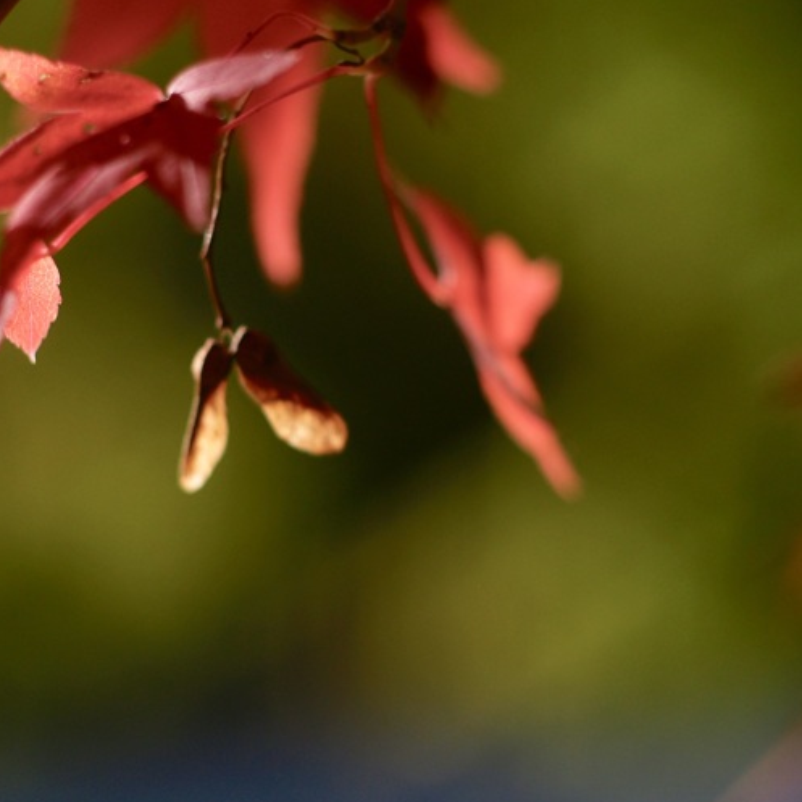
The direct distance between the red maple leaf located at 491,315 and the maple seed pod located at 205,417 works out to 0.068 m.
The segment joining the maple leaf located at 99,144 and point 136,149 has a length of 0.004 m.
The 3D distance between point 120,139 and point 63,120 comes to 0.006 m.
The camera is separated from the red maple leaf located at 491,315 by 0.307 m.
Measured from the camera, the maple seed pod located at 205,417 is 0.247 m away.
